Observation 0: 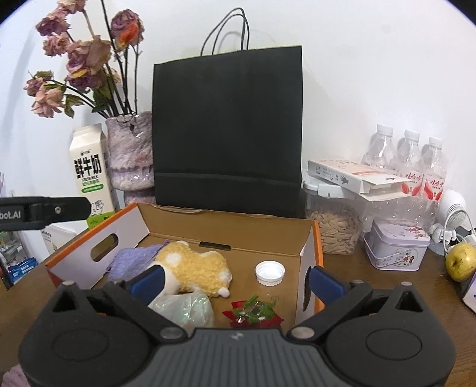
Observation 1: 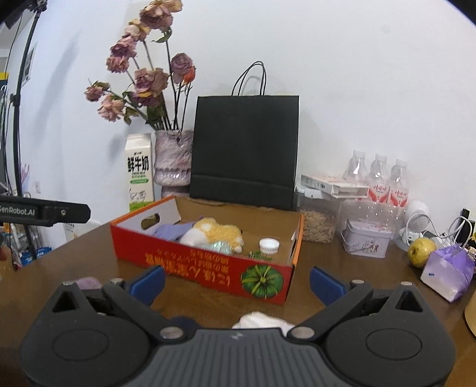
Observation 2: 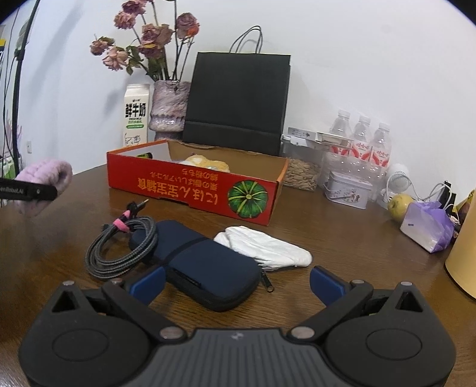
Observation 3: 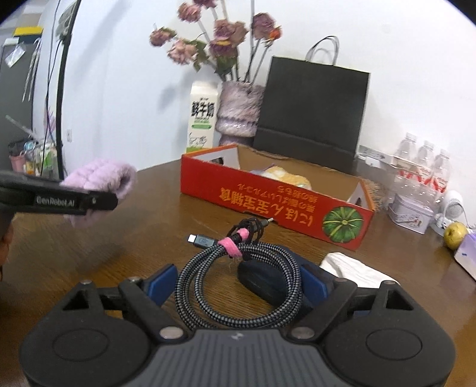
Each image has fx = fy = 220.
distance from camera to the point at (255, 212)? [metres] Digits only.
0.352
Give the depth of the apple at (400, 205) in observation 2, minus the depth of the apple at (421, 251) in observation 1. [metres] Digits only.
0.066
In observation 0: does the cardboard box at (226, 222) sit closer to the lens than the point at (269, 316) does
no
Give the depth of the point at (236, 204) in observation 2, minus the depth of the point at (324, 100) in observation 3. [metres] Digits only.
-0.132
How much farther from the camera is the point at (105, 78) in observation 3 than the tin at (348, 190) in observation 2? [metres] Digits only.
0.426
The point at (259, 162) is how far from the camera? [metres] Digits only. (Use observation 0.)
0.325
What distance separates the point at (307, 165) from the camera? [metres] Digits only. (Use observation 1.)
0.570
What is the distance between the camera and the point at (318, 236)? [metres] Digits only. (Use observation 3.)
0.317
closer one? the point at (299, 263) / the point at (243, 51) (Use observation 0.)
point at (243, 51)
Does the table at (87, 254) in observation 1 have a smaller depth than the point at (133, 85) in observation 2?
yes
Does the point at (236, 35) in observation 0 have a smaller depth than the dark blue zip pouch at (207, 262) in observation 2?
no
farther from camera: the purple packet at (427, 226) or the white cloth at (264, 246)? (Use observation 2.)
purple packet
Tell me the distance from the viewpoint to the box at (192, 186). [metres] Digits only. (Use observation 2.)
0.342
